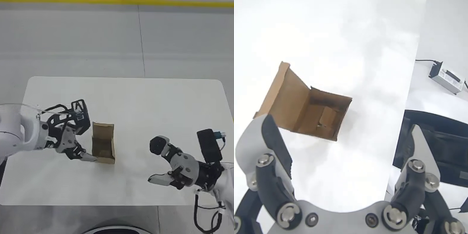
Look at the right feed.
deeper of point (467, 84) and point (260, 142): point (467, 84)
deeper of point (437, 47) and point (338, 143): point (437, 47)
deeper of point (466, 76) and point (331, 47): point (466, 76)
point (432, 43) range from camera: 1.23 m
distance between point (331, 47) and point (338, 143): 0.23 m
